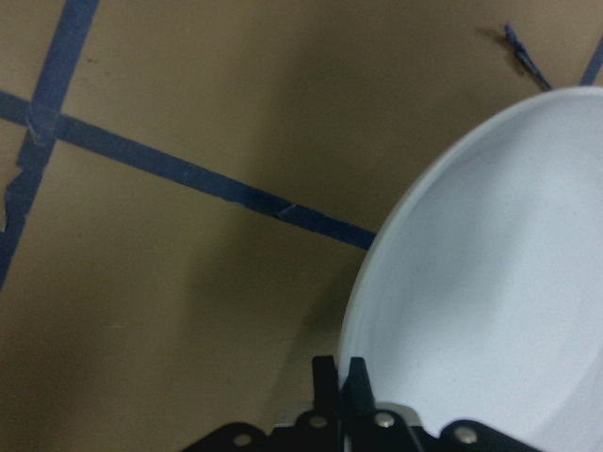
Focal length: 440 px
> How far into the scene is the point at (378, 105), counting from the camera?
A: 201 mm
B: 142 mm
A
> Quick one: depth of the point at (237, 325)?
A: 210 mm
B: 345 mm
A
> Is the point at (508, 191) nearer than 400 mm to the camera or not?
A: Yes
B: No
A
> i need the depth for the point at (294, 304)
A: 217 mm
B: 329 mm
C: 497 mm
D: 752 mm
A
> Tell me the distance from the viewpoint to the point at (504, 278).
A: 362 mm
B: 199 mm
B
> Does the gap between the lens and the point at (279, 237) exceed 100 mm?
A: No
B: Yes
B
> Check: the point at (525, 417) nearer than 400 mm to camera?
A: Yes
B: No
A
